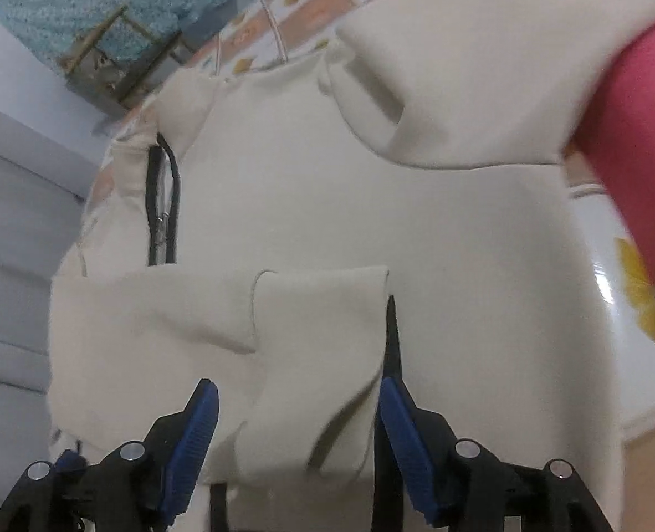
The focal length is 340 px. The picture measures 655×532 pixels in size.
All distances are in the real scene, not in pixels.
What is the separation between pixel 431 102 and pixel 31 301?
155.6 centimetres

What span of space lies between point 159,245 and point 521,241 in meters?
0.273

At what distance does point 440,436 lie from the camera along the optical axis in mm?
80

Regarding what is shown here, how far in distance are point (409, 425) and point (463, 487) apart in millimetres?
26

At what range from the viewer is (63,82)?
133.5 cm

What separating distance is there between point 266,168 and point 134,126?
416 millimetres

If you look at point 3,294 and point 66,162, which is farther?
point 66,162

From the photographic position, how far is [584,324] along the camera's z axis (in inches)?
3.80

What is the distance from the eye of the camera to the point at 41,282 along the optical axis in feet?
3.580

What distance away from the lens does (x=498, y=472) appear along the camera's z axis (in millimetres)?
63

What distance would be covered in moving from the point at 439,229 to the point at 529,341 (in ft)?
0.199

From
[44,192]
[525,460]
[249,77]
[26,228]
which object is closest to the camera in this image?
[525,460]

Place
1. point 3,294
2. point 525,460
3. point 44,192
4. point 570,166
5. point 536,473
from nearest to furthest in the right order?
point 536,473
point 525,460
point 570,166
point 3,294
point 44,192

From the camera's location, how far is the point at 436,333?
132 millimetres

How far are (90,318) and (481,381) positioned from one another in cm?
33.5

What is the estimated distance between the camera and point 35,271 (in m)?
1.080

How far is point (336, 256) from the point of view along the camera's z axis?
0.568 ft

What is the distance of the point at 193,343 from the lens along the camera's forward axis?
19.7 cm

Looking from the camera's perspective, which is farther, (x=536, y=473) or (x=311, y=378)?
(x=311, y=378)

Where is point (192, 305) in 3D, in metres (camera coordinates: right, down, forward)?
(-0.081, 0.023, 0.194)

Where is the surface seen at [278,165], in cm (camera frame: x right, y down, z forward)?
(-3.2, -6.9, 22.6)

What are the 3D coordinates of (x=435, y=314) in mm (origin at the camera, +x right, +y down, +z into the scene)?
(44, 19, 134)

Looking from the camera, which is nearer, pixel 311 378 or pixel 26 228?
pixel 311 378
